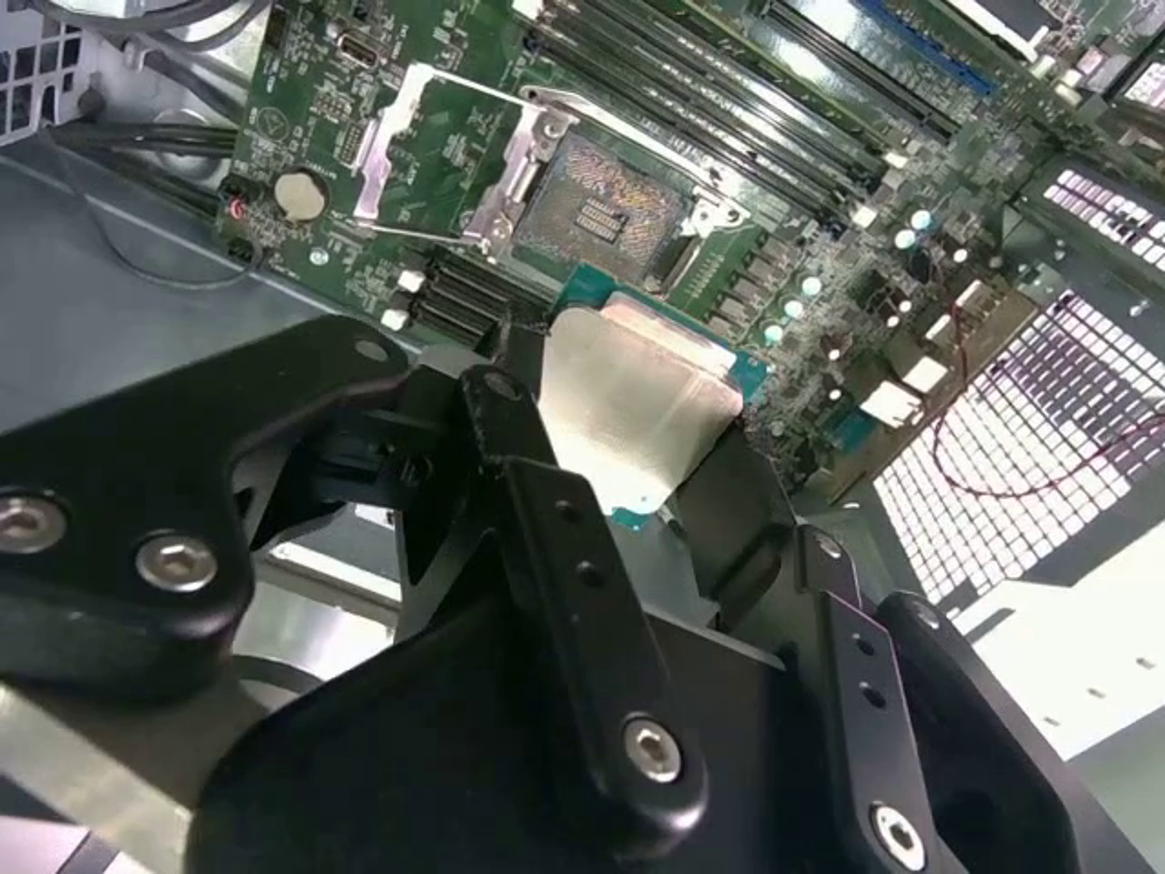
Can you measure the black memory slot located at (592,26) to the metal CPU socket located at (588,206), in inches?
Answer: 2.5
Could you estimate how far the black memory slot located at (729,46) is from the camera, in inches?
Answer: 10.2
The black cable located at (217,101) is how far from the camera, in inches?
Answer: 11.4
